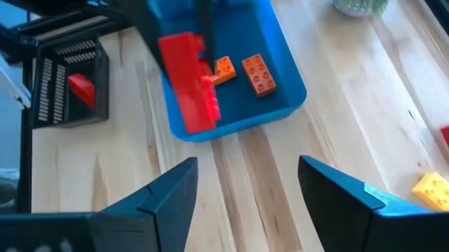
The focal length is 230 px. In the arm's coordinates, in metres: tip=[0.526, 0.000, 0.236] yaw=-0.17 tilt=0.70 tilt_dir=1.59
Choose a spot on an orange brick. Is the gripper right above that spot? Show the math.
Orange brick: pixel (262, 82)
Where the gripper would land: (263, 190)
Offset right in the picture: about 0.007 m
Offset up in the picture: about 0.160 m
Picture right, in the arm's axes = (cos(yaw), sin(yaw)) = (cos(-0.17), sin(-0.17)) = (0.986, -0.169)
Picture up, in the arm's axes = (-sin(yaw), cos(yaw)) = (0.169, 0.986)
Move = offset right * picture right + offset up * picture up = 0.007 * (0.986, -0.169) + 0.160 * (0.169, 0.986) = (0.034, 0.157) m
Goal = tip + move = (0.526, 0.000) + (0.034, 0.157) = (0.560, 0.157) m
Distance to move = sqrt(0.034^2 + 0.157^2) = 0.161 m
Lined up (within 0.02 m)? 0.161 >= 0.02, so no
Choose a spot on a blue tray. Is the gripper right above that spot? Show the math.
Blue tray: pixel (248, 32)
Where the gripper would land: (263, 190)
Offset right in the picture: about -0.012 m
Offset up in the picture: about 0.272 m
Picture right, in the arm's axes = (cos(yaw), sin(yaw)) = (cos(-0.17), sin(-0.17)) = (0.986, -0.169)
Picture up, in the arm's axes = (-sin(yaw), cos(yaw)) = (0.169, 0.986)
Move = offset right * picture right + offset up * picture up = -0.012 * (0.986, -0.169) + 0.272 * (0.169, 0.986) = (0.034, 0.270) m
Goal = tip + move = (0.526, 0.000) + (0.034, 0.270) = (0.560, 0.270) m
Distance to move = sqrt(0.034^2 + 0.270^2) = 0.272 m
Lined up (within 0.02 m)? 0.272 >= 0.02, so no
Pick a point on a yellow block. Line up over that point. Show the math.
Yellow block: pixel (431, 189)
Where the gripper would land: (263, 190)
Offset right in the picture: about 0.210 m
Offset up in the picture: about -0.002 m
Picture right, in the arm's axes = (cos(yaw), sin(yaw)) = (cos(-0.17), sin(-0.17)) = (0.986, -0.169)
Picture up, in the arm's axes = (-sin(yaw), cos(yaw)) = (0.169, 0.986)
Move = offset right * picture right + offset up * picture up = 0.210 * (0.986, -0.169) + (-0.002) * (0.169, 0.986) = (0.207, -0.037) m
Goal = tip + move = (0.526, 0.000) + (0.207, -0.037) = (0.733, -0.037) m
Distance to move = sqrt(0.207^2 + (-0.037)^2) = 0.210 m
Lined up to begin with (within 0.02 m)? 0.210 >= 0.02, so no
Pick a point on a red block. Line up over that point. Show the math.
Red block: pixel (81, 86)
Where the gripper would land: (263, 190)
Offset right in the picture: about -0.297 m
Offset up in the picture: about 0.171 m
Picture right, in the arm's axes = (cos(yaw), sin(yaw)) = (cos(-0.17), sin(-0.17)) = (0.986, -0.169)
Picture up, in the arm's axes = (-sin(yaw), cos(yaw)) = (0.169, 0.986)
Move = offset right * picture right + offset up * picture up = -0.297 * (0.986, -0.169) + 0.171 * (0.169, 0.986) = (-0.264, 0.219) m
Goal = tip + move = (0.526, 0.000) + (-0.264, 0.219) = (0.262, 0.219) m
Distance to move = sqrt((-0.264)^2 + 0.219^2) = 0.343 m
Lined up to begin with (within 0.02 m)? 0.343 >= 0.02, so no
